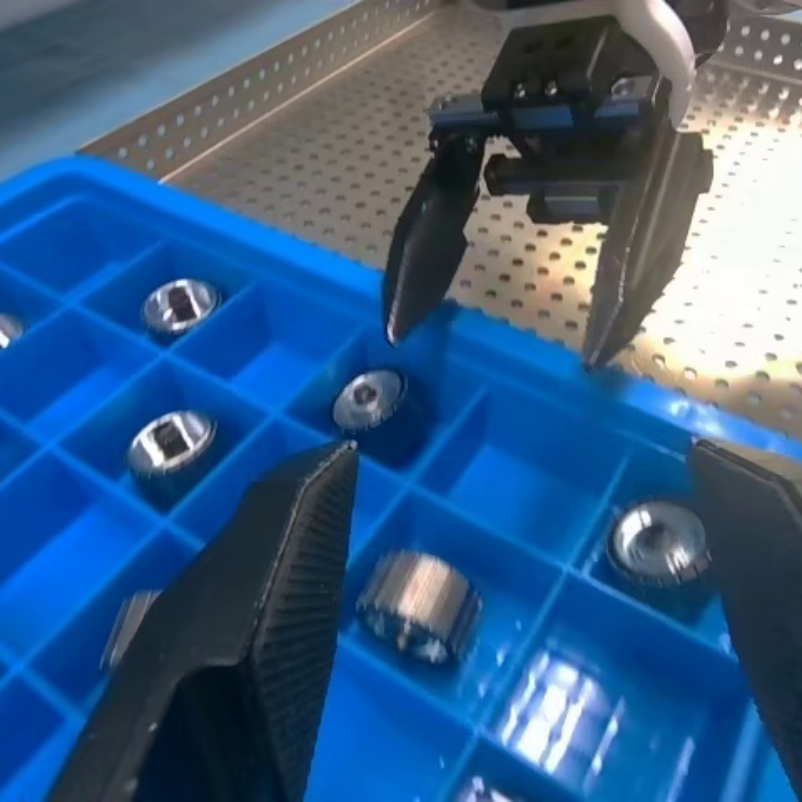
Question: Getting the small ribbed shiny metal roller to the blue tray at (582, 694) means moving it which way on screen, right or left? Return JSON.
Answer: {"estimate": "right"}

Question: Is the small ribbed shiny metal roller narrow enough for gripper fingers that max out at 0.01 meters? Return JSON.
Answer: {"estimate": false}

